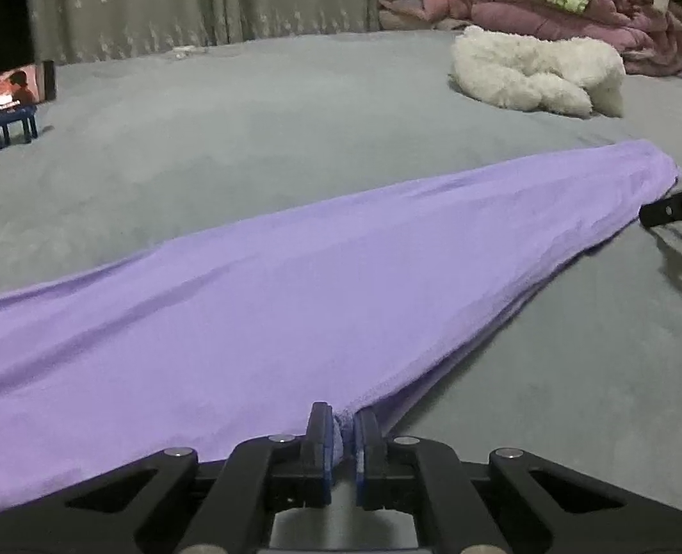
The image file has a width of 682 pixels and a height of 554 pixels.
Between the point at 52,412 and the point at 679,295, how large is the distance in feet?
1.129

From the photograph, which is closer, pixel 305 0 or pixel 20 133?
pixel 20 133

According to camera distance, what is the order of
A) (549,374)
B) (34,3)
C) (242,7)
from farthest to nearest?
(242,7), (34,3), (549,374)

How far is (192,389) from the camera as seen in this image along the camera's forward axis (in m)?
0.185

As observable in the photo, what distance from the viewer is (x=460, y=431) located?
0.173 m

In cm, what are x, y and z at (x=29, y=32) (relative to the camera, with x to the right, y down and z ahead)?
(-133.5, -107.6, 152.5)

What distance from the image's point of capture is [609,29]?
1.073 meters

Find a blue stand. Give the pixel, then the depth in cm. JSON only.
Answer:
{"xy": [14, 118], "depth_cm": 58.0}

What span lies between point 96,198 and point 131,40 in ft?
6.640

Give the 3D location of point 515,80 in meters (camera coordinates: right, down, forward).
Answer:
(0.241, -0.277, 0.593)

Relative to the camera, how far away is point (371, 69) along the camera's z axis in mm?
802

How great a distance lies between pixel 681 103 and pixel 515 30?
0.674 m

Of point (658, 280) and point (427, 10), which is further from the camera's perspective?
point (427, 10)

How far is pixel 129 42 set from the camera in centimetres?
189.5

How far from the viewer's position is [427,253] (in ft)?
0.874

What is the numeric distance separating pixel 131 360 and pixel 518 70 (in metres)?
0.659

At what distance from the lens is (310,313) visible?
8.83 inches

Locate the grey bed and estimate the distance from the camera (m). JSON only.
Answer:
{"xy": [243, 130], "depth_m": 0.497}

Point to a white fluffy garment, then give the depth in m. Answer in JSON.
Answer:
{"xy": [537, 75], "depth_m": 0.611}

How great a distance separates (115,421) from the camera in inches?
6.54
